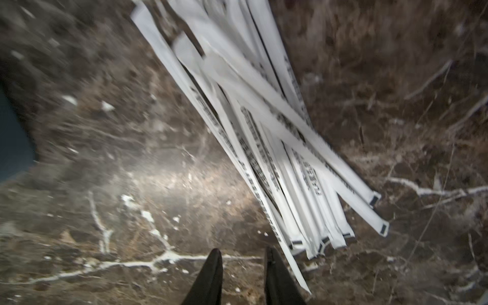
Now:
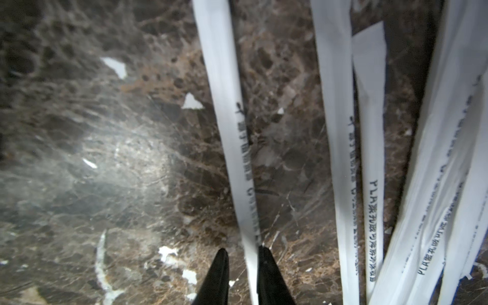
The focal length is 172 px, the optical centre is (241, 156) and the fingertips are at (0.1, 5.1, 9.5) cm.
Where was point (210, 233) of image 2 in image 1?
[147, 182]
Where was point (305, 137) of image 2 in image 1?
[175, 107]
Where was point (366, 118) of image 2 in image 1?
[202, 85]
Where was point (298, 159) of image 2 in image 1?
[177, 122]
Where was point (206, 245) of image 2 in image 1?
[148, 191]
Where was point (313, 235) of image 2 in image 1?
[216, 173]
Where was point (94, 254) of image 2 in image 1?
[89, 204]
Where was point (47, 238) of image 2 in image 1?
[65, 197]
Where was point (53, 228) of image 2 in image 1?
[66, 191]
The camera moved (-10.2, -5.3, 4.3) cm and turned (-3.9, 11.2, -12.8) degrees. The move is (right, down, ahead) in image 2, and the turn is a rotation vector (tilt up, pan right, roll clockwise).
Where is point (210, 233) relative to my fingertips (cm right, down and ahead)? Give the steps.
Match in image 1: (147, 182)
Lens distortion: small
Without the rotation = (147, 182) rotated by (3.9, -11.2, 12.8) degrees = (95, 145)
Shift in x = 95 − 210 = -115 px
Pixels from centre = 95 − 241 = -146 px
Depth = (focal length × move right − pixels from centre × move ahead) ÷ shift = (172 × (-10.2) − (-146) × 4.3) ÷ (-115) = (-1754.4 − (-627.8)) ÷ (-115) = -1126.6 ÷ (-115) = 9.8 cm
Right of the camera ≈ -1.8 cm
Down from the camera ≈ 4.1 cm
Offset = (right, down, depth) − fingertips = (-1.8, 4.1, 9.8) − (0.1, 5.1, 9.5) = (-1.9, -1.0, 0.3) cm
Between the fingers? maybe
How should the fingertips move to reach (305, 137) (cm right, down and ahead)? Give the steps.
Match in image 1: (175, 107)
Lens distortion: small
Without the rotation = (175, 107) rotated by (3.9, -11.2, 12.8) degrees = (147, 69)
Shift in x = 147 − 305 = -158 px
Pixels from centre = 147 − 241 = -94 px
Depth = (focal length × move right − pixels from centre × move ahead) ÷ shift = (172 × (-10.2) − (-94) × 4.3) ÷ (-158) = (-1754.4 − (-404.2)) ÷ (-158) = -1350.2 ÷ (-158) = 8.5 cm
Right of the camera = (x − centre x) × depth ÷ focal length = (305 − 241) × 8.5 ÷ 172 = 3.2 cm
Down from the camera = (y − centre y) × depth ÷ focal length = (137 − 156) × 8.5 ÷ 172 = -0.9 cm
Offset = (right, down, depth) − fingertips = (3.2, -0.9, 8.5) − (0.1, 5.1, 9.5) = (3.1, -6.0, -1.0) cm
Between the fingers? no
